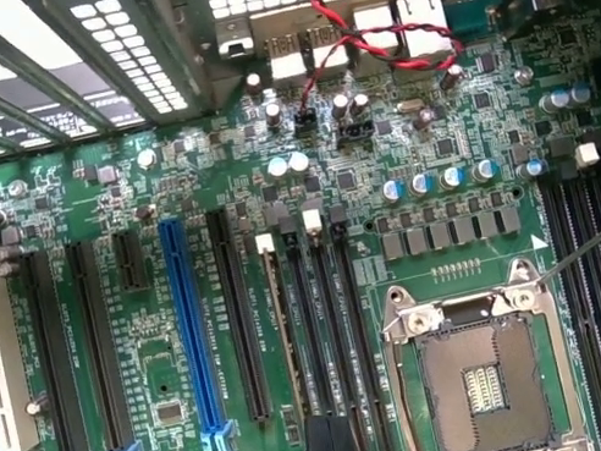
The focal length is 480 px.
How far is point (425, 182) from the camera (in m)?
0.20
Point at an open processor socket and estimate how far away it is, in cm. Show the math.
Location: (484, 380)
Edges: (401, 411), (570, 374)
Size in the image = √((570 − 401)² + (411 − 374)²) = 173 px
Actual size ≈ 7.6 cm
Depth = focal length × actual size ÷ size in the image = 480 × 7.6 ÷ 173 = 21.1 cm
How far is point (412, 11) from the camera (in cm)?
18.4
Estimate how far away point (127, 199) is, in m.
0.21
